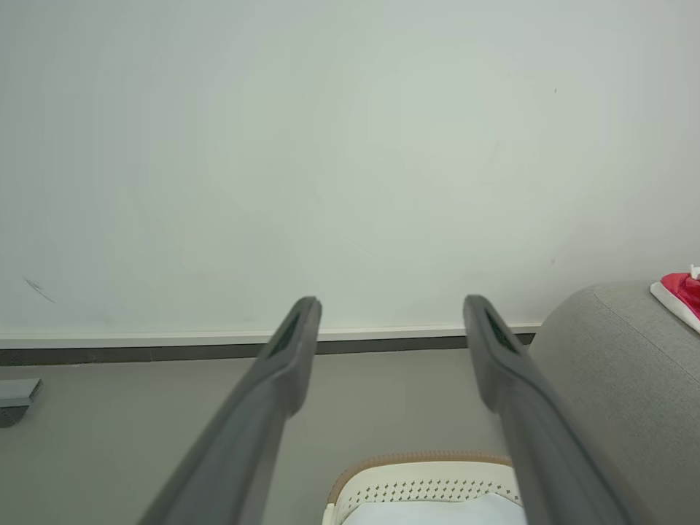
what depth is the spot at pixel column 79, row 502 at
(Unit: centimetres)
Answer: 51.7 centimetres
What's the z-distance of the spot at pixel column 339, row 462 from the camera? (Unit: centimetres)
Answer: 60.0 centimetres
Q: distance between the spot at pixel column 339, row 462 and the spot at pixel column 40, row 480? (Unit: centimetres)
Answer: 45.3 centimetres
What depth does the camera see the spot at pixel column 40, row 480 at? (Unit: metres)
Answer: 0.537 metres
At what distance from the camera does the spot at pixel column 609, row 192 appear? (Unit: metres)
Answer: 0.731 metres
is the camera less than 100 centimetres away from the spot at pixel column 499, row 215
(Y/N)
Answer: Y
